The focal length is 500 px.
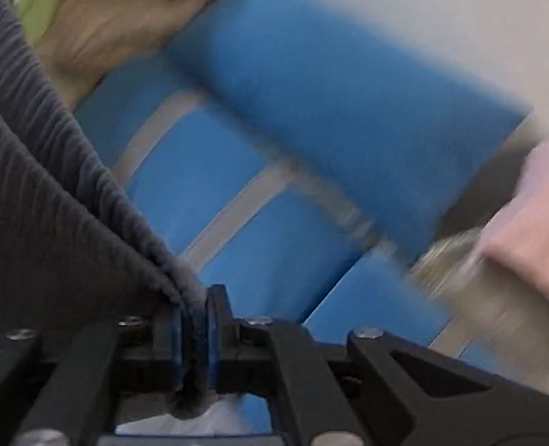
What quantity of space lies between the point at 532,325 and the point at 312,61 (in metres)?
0.558

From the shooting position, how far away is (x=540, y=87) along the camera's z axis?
762 millimetres

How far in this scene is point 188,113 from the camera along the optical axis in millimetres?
844

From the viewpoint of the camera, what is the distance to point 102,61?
0.906 meters

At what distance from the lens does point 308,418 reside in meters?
0.066

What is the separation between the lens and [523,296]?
2.198 feet

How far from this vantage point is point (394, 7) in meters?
0.902

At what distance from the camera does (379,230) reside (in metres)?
0.779

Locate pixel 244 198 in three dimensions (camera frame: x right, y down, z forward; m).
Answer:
(-0.048, -0.039, 0.798)

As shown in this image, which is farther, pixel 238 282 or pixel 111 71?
pixel 111 71

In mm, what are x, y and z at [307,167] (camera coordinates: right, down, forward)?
(55, -90, 825)

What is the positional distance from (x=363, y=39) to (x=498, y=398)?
860 millimetres

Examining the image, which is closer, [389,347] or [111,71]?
[389,347]

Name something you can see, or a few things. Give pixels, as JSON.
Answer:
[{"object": "shorts", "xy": [4, 193]}]

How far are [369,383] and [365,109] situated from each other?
2.442ft

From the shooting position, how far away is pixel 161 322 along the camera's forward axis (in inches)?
4.17

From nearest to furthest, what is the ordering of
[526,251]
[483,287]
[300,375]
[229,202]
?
1. [300,375]
2. [526,251]
3. [483,287]
4. [229,202]

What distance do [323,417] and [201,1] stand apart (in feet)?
3.559
